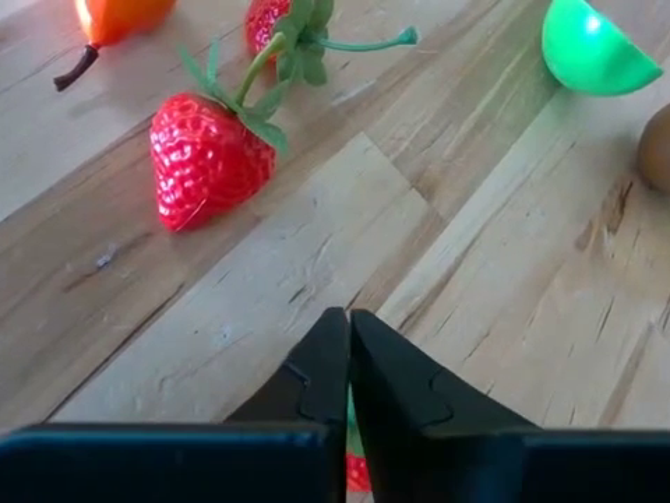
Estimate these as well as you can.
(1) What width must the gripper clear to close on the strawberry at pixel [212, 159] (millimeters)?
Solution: 29
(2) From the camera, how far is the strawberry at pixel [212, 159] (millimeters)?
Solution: 106
